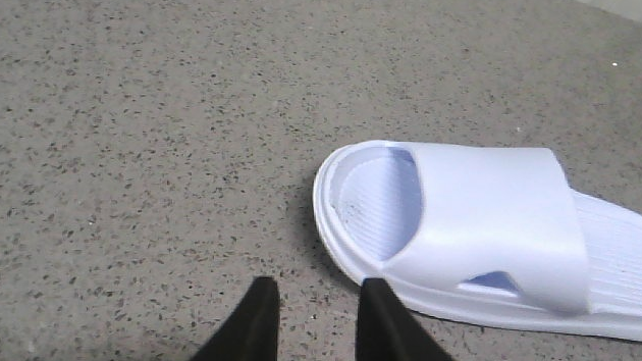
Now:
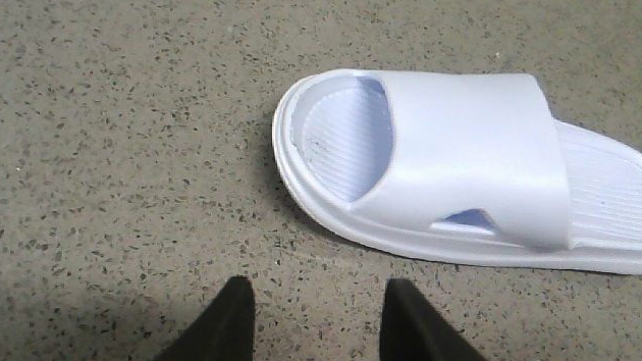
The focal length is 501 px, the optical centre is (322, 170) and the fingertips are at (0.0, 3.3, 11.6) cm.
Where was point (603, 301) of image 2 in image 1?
out of view
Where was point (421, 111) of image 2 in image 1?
[447, 179]
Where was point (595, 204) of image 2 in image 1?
[615, 272]
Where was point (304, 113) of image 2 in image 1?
[341, 179]
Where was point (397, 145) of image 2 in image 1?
[426, 209]
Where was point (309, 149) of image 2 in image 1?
[345, 211]
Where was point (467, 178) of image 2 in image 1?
[490, 242]
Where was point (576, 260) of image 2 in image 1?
[598, 326]
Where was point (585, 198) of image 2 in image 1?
[605, 266]
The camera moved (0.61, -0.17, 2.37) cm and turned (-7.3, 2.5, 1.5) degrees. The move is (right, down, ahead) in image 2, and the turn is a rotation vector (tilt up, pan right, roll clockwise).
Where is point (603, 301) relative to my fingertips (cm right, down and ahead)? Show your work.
In image 1: out of view, so can't triangulate
Depth ≈ 26.6 cm
Right of the camera ≈ 14.7 cm
Down from the camera ≈ 6.9 cm
From the fingertips = (right, down, depth) - fingertips = (14.7, 6.9, 26.6) - (0.0, 3.3, 11.6) = (14.7, 3.6, 15.0) cm
Between the fingers? no
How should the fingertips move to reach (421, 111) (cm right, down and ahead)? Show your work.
In image 1: (447, 179)
Lens distortion: small
Corrected for the turn = (447, 179) rotated by (7.3, -2.5, -1.5) degrees = (424, 112)
Shift in x = 424 - 421 = 3 px, too small to triangulate
Depth ≈ 22.3 cm
Right of the camera = (x - centre x) * depth / focal length = (421 - 322) * 22.3 / 501 = 4.4 cm
Down from the camera = (y - centre y) * depth / focal length = (111 - 170) * 22.3 / 501 = -2.6 cm
From the fingertips = (right, down, depth) - fingertips = (4.4, -2.6, 22.3) - (0.0, 3.3, 11.6) = (4.4, -5.9, 10.7) cm
Between the fingers? no
